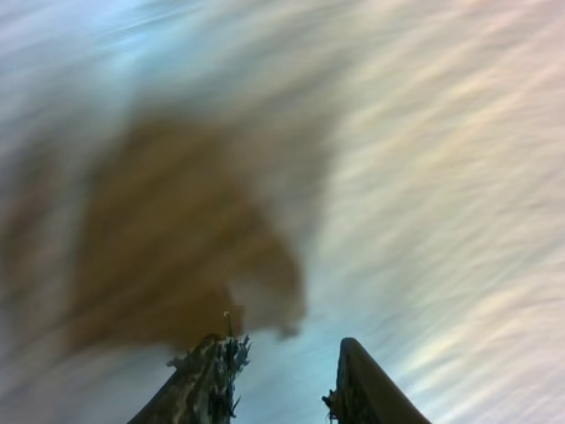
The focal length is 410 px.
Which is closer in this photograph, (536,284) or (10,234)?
(10,234)

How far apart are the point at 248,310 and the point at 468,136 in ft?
0.251

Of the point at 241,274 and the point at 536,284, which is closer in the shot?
the point at 241,274

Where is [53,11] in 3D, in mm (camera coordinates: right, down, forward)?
(-46, -40, 81)

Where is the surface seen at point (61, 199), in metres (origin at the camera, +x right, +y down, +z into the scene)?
(-0.048, -0.003, 0.088)

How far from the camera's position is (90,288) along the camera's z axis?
0.304 feet

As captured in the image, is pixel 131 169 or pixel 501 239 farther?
pixel 501 239

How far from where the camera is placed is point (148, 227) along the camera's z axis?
93mm

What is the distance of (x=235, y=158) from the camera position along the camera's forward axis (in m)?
0.096

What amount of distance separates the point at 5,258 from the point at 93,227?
19 millimetres

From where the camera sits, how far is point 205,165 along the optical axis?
3.70 inches

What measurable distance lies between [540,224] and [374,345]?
6.4 centimetres

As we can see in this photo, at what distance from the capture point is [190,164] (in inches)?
3.67

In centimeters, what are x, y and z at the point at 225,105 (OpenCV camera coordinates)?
(-1.3, -2.5, 9.4)

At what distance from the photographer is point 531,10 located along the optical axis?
0.358 feet

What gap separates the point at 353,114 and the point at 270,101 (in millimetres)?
21

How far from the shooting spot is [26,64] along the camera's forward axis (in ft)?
0.269

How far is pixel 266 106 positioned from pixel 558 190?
3.73 inches

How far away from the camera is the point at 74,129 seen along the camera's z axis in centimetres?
8.7

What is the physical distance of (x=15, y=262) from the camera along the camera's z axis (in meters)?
0.088
